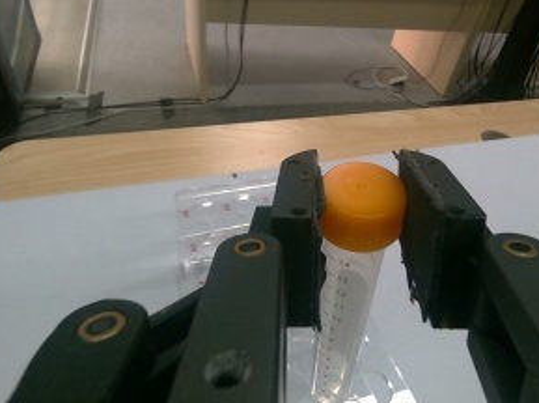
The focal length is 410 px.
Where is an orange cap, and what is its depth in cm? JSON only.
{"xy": [364, 191], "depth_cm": 9.5}
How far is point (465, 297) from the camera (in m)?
0.080
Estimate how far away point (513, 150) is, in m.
0.471
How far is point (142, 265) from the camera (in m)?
0.283
